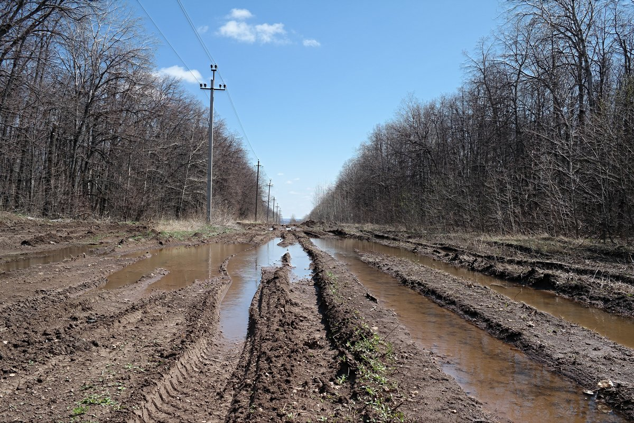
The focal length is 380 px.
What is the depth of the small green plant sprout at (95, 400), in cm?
352.0
